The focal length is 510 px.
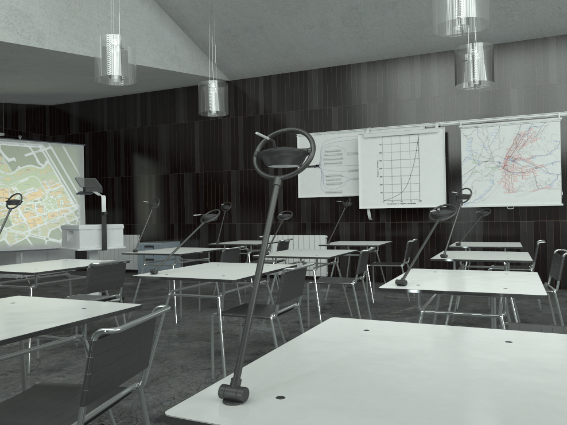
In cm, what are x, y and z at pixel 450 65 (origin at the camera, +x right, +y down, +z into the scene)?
(232, -205, 708)

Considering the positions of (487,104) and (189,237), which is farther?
(487,104)

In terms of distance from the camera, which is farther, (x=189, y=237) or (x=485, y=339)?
(x=189, y=237)

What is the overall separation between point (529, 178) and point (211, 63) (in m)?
4.89

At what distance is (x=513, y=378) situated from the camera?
104 centimetres

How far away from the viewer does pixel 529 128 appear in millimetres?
6496

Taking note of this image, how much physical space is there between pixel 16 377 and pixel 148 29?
4776 mm

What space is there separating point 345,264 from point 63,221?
4757 mm

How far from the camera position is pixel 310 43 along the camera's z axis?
7.26 m

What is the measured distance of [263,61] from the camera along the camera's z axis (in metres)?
7.82

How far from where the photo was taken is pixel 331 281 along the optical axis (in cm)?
450

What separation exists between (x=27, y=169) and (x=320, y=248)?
4.88 meters

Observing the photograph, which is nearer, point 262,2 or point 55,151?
point 262,2

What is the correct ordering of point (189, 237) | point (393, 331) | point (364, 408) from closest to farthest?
point (364, 408) → point (393, 331) → point (189, 237)

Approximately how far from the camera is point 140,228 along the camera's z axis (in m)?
9.13

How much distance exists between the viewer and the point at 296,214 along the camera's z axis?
26.0ft

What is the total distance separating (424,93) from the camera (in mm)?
7191

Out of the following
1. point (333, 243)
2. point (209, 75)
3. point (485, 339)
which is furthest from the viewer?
point (209, 75)

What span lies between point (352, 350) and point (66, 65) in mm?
5868

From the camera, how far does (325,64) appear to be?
773cm

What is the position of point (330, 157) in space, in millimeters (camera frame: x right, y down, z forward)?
(714, -831, 7672)

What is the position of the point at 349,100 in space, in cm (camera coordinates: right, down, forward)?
(99, -169, 763)

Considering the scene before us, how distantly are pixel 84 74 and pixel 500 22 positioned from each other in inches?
213
